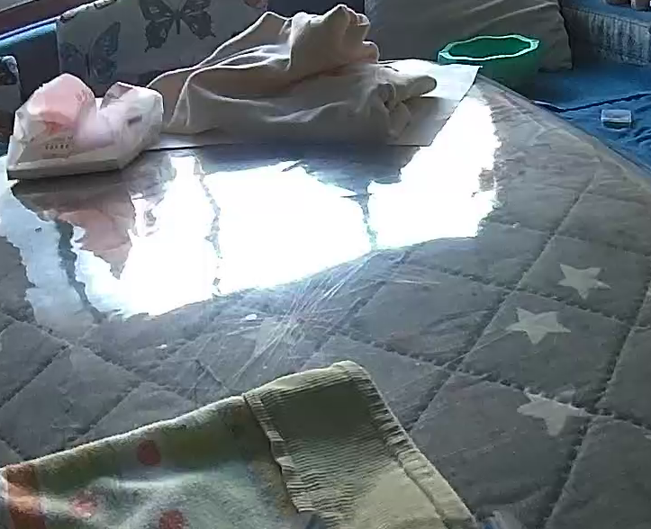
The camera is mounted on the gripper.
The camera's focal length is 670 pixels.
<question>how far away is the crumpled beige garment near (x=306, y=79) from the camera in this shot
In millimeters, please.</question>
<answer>Roughly 502mm from the viewpoint.</answer>
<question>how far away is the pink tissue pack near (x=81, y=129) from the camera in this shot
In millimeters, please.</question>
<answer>Roughly 473mm from the viewpoint.</answer>
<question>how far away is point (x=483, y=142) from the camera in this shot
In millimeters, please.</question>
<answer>Roughly 418mm from the viewpoint.</answer>
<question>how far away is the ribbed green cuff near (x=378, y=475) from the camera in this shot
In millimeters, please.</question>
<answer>Roughly 179mm from the viewpoint.</answer>
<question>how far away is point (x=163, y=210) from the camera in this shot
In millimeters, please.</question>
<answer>Roughly 395mm from the viewpoint.</answer>
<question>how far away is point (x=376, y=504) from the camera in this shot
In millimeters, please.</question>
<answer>Roughly 169mm from the viewpoint.</answer>
